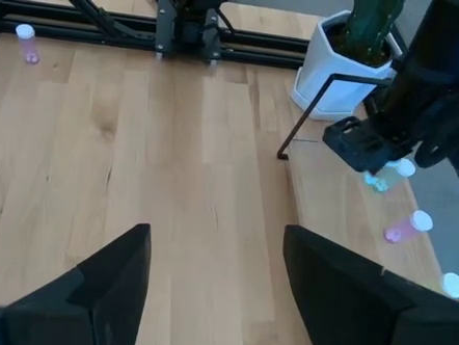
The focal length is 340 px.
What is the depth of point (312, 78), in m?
0.582
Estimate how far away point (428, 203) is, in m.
1.653
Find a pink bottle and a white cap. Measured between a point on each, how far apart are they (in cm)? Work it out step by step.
Pink bottle: at (416, 223), depth ≈ 42.7 cm
White cap: at (453, 285), depth ≈ 39.0 cm
Offset across the image ≈ 7.0 cm
Depth offset = 42.7 - 39.0 = 3.7 cm
Total distance = sqrt(offset across the image^2 + depth offset^2) = sqrt(7.0^2 + 3.7^2) = 7.9 cm
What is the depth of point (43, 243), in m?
0.447
